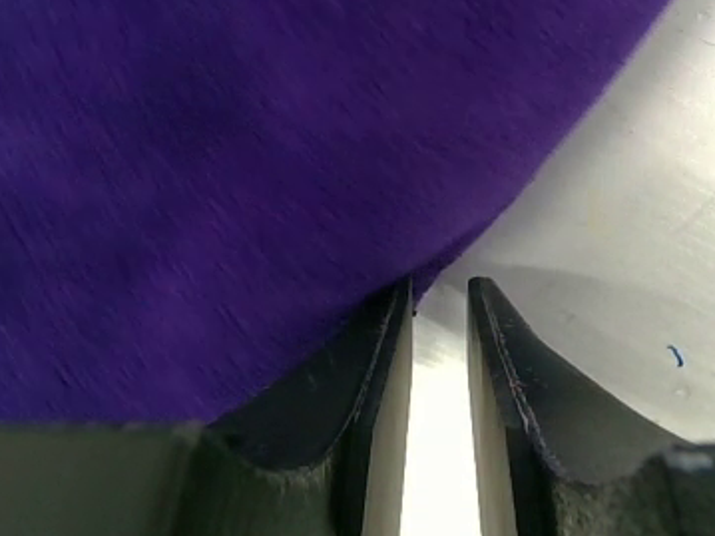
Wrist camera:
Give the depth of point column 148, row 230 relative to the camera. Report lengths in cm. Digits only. 12.0
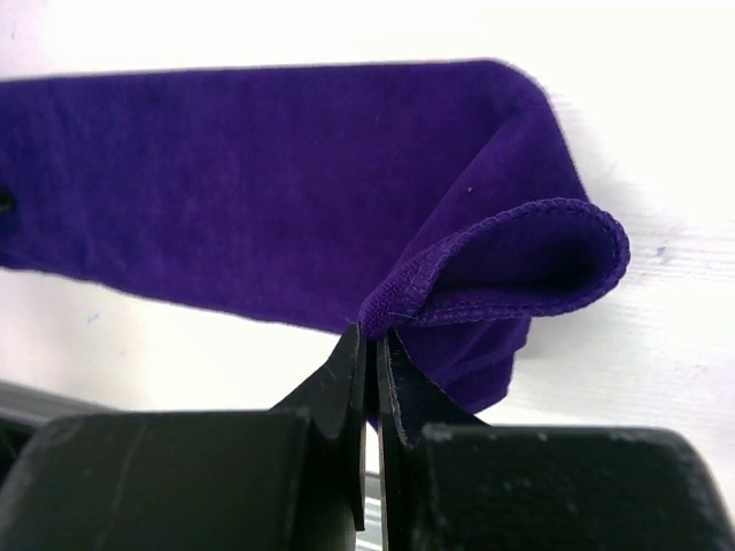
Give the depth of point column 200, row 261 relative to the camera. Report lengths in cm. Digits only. 29.6
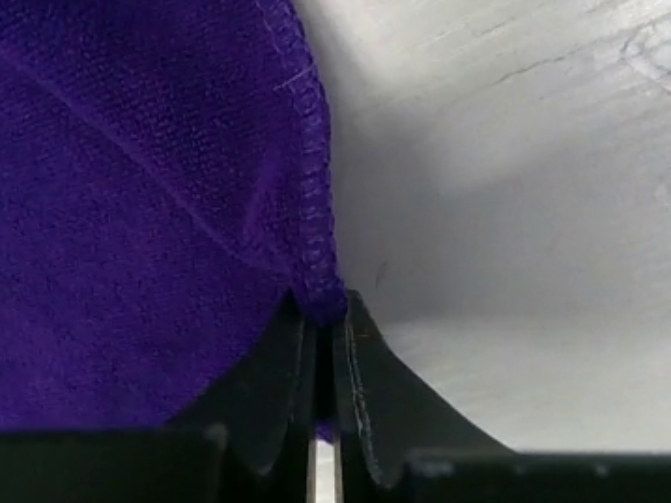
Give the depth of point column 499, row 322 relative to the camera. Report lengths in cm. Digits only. 14.6
